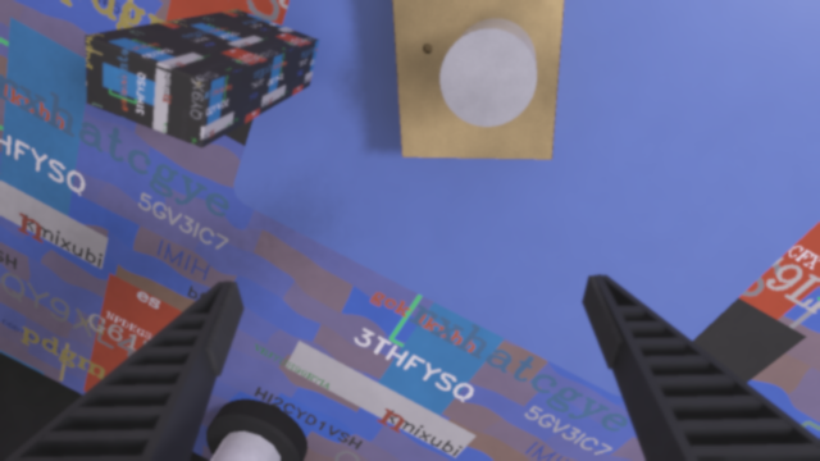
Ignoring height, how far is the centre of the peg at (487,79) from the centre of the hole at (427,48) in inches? 1.3 inches
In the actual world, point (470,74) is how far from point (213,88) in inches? 4.0 inches
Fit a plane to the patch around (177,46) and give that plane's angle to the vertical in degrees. 0°
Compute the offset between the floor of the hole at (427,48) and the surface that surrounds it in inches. 0.3 inches
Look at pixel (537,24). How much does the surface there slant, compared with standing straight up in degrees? 90°
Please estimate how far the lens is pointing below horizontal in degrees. 60°
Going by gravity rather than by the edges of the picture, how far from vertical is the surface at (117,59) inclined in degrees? 90°
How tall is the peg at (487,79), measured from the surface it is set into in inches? 1.6 inches
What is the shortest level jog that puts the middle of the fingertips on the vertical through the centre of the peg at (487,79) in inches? 1.5 inches
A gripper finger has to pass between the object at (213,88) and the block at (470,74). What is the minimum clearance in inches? 2.1 inches
